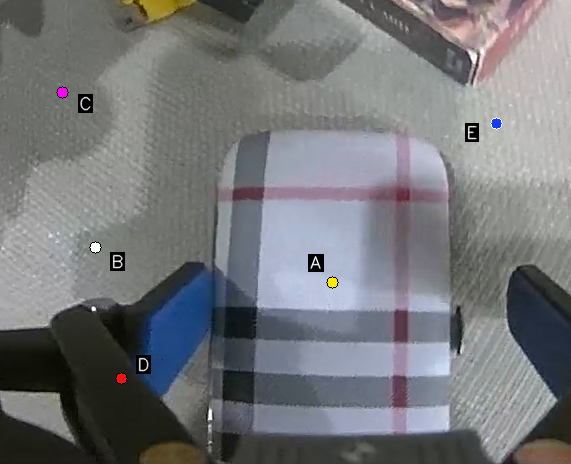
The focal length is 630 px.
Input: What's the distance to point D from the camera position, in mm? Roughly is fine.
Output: 79
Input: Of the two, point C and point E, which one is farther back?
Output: point C
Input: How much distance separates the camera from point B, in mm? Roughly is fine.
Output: 224
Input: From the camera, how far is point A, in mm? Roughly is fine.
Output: 137
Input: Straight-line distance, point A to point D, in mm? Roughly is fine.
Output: 66
